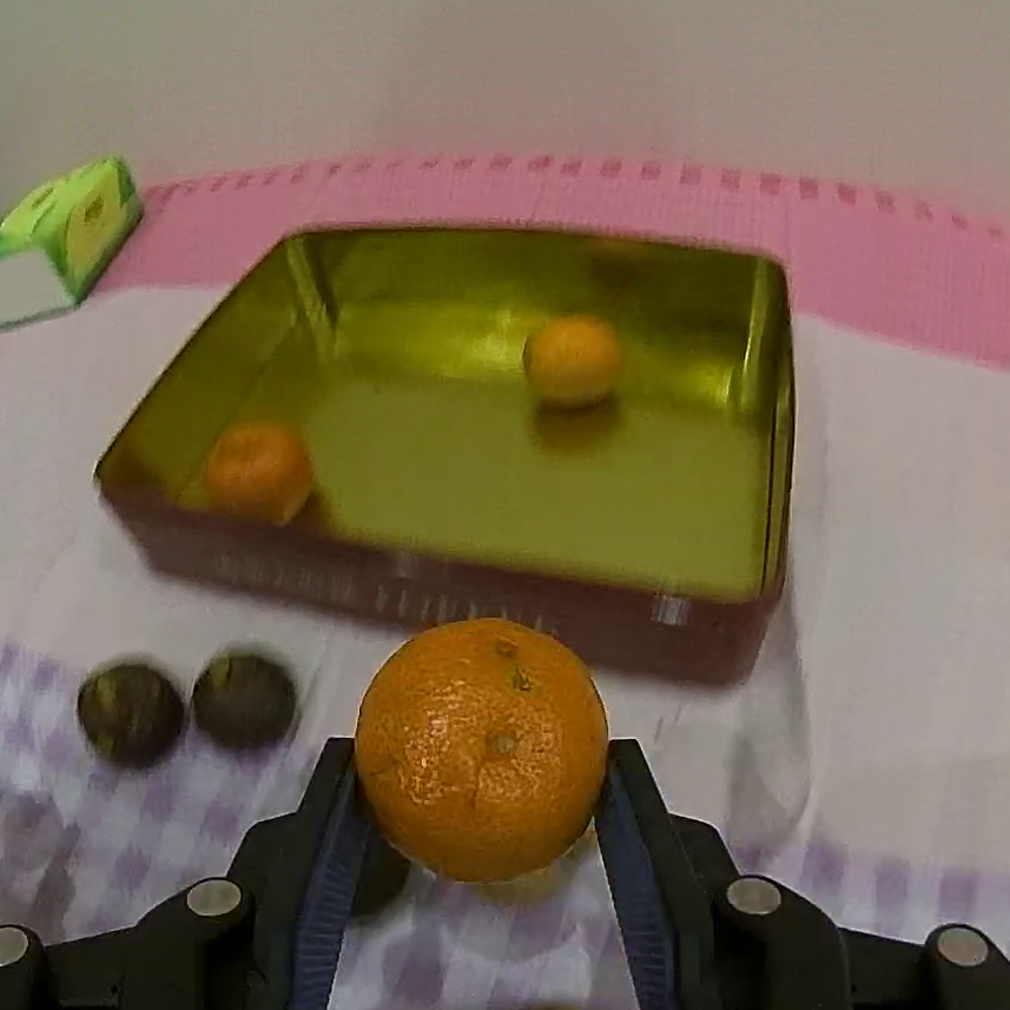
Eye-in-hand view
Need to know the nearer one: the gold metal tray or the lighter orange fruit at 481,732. Should be the lighter orange fruit.
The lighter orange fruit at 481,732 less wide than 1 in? Nope.
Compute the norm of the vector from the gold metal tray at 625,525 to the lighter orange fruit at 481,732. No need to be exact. Around 7 in.
